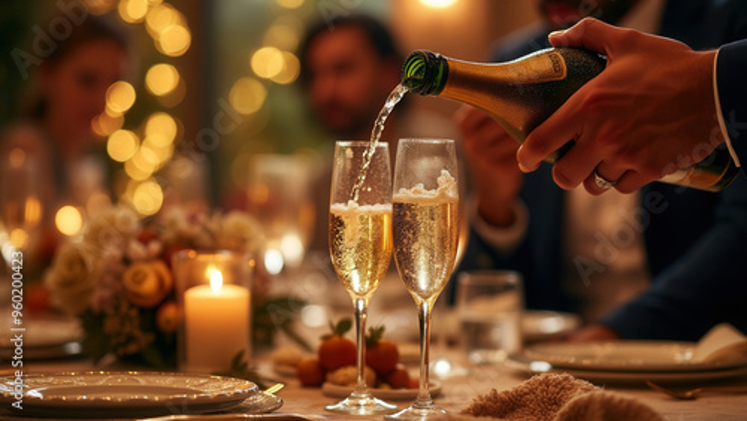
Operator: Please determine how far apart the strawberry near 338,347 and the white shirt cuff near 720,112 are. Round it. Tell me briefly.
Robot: Best guess: 0.4 meters.
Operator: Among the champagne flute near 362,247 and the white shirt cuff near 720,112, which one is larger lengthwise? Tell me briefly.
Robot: The champagne flute.
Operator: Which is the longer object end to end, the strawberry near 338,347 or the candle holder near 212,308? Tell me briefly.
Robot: In real life, the candle holder.
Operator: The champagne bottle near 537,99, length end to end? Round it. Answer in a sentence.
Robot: I'd guess 0.3 meters.
